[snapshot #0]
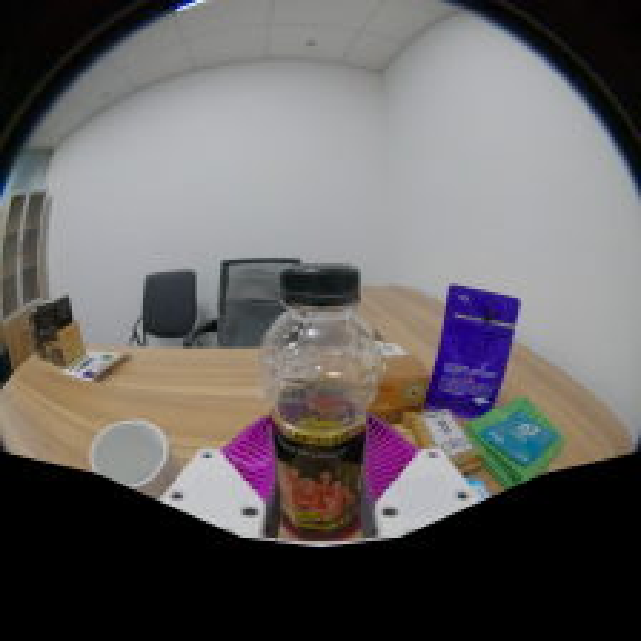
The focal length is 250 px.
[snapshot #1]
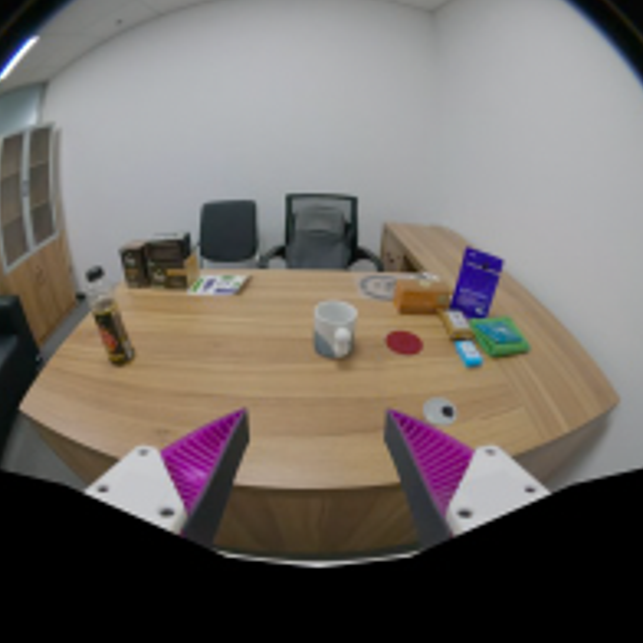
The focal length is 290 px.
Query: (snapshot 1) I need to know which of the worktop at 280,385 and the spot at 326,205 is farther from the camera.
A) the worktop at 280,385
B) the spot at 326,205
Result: B
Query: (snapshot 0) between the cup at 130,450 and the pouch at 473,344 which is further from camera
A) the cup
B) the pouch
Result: B
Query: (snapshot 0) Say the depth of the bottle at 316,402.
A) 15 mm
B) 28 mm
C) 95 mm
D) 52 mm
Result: C
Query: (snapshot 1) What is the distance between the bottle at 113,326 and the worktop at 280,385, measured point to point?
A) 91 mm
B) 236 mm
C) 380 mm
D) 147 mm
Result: C
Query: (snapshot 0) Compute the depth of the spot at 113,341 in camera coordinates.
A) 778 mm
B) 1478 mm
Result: B
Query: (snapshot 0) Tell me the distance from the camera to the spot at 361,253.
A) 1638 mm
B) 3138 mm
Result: A
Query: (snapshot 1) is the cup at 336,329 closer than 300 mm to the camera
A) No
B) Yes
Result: A
